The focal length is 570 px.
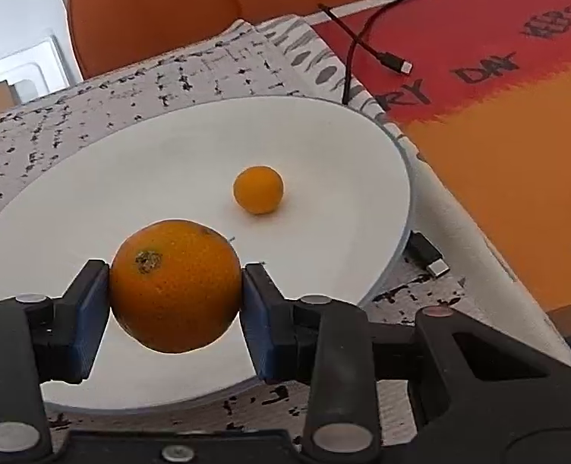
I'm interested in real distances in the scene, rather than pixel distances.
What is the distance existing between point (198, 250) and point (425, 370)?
62 millimetres

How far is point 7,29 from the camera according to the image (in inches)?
59.62

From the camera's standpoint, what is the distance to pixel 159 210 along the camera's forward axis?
0.956 ft

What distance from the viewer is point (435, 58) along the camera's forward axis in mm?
394

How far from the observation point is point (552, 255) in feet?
0.741

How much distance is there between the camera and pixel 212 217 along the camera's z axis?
282 millimetres

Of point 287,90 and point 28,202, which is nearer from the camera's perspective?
point 28,202

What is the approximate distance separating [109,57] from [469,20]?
0.443 metres

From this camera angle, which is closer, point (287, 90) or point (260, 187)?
point (260, 187)

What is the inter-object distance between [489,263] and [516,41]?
0.248m

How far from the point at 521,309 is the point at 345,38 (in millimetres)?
307

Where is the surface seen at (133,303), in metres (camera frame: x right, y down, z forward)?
(-0.033, 0.016, 0.123)

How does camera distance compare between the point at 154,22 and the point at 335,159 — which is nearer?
the point at 335,159

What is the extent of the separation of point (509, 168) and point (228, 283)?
0.203m

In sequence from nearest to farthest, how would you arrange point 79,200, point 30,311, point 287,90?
point 30,311 < point 79,200 < point 287,90

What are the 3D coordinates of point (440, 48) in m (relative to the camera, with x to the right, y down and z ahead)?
(0.121, -0.133, 0.403)

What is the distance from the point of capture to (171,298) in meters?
0.122

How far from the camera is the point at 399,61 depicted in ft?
1.261

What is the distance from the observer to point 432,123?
1.071 feet

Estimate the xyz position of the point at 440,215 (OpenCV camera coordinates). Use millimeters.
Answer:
(69, -6, 245)

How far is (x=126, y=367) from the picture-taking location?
20.8 cm

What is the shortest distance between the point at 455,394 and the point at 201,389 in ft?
0.366

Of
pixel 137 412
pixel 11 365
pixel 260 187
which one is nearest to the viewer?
pixel 11 365
